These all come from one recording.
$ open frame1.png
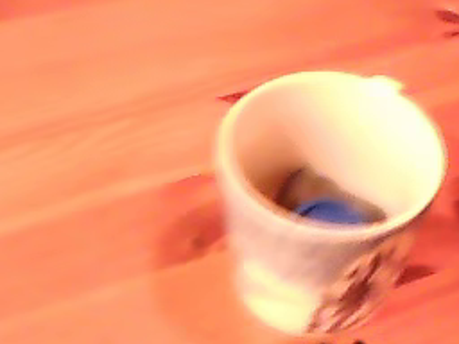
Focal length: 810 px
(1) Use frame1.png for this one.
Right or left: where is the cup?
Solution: right
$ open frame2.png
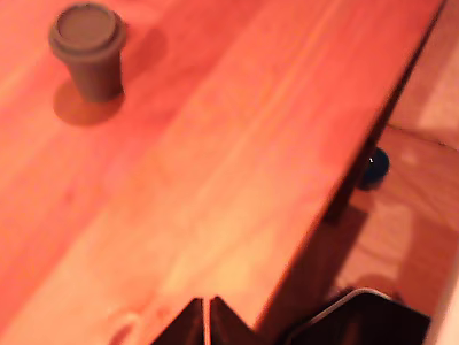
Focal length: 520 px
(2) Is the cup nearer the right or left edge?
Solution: left
